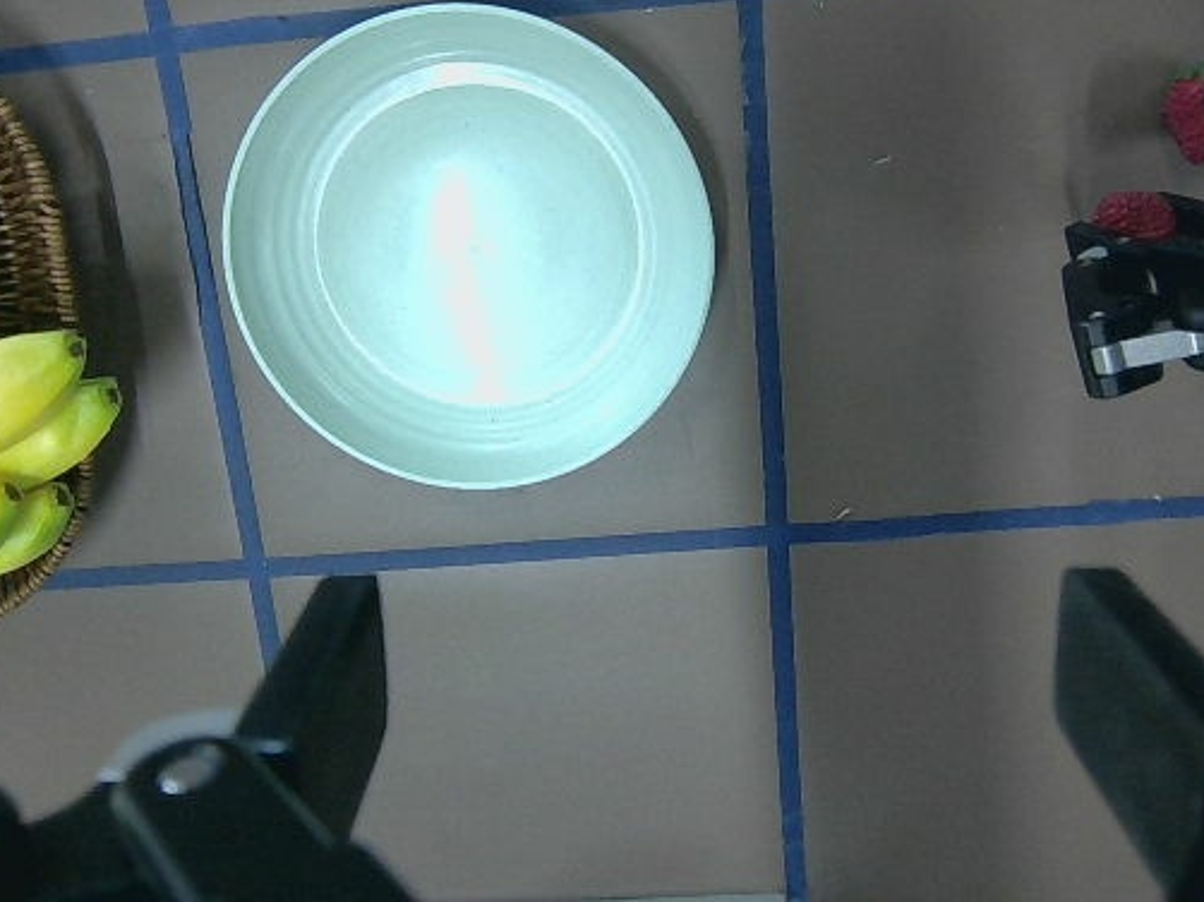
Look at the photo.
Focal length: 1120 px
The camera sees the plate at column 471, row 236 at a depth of 46.4 cm.
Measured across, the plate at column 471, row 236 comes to 19.6 cm.
